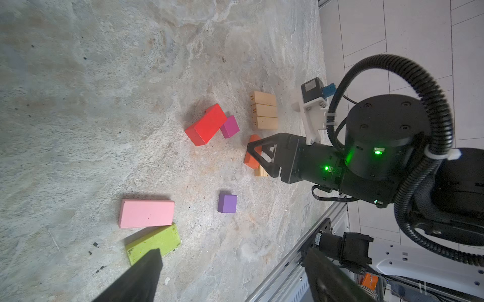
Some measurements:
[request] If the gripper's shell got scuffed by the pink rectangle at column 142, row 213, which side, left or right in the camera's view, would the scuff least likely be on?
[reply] Right.
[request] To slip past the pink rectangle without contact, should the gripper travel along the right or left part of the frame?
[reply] Right.
